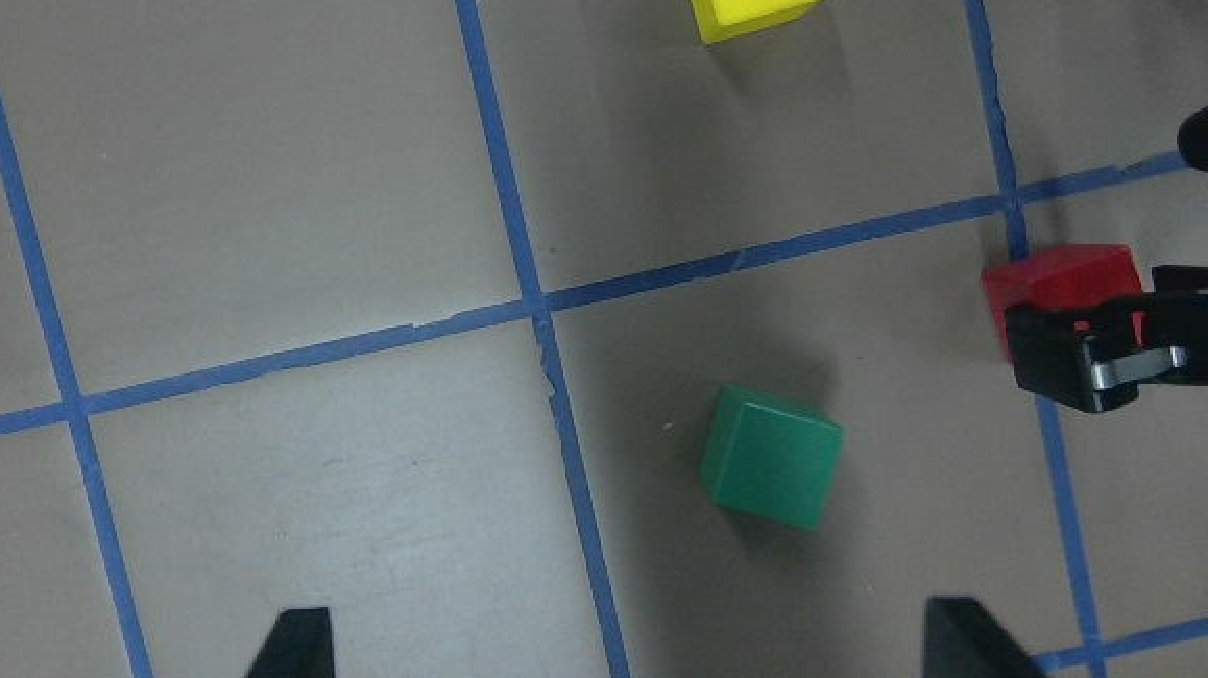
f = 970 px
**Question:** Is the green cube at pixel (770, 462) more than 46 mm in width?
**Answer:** Yes

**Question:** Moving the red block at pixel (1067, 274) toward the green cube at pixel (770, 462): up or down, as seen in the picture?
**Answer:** Down

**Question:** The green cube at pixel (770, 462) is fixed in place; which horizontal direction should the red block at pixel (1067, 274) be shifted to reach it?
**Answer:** Left

